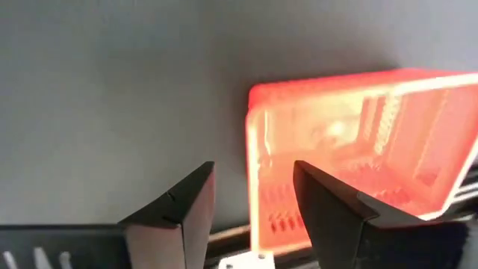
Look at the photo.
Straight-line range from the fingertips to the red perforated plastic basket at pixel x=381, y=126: 14 centimeters.
